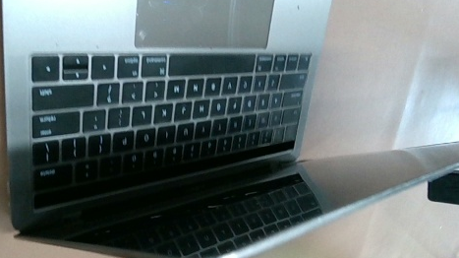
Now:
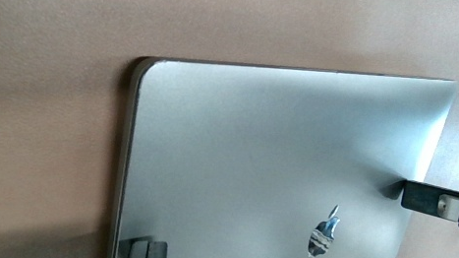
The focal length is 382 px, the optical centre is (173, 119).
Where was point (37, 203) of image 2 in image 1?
out of view
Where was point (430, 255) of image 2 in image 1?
[363, 148]
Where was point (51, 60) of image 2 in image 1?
out of view
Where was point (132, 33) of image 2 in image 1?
out of view
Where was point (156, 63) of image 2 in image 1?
out of view
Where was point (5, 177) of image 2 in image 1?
out of view
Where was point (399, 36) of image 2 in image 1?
out of view
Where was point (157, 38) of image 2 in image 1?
out of view
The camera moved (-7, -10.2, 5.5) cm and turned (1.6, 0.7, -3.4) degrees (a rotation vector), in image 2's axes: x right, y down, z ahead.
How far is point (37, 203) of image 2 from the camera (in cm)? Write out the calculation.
In image 1: out of view, so can't triangulate
Estimated depth ≈ 13.7 cm
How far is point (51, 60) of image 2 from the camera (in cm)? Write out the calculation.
In image 1: out of view, so can't triangulate
Estimated depth ≈ 12.3 cm
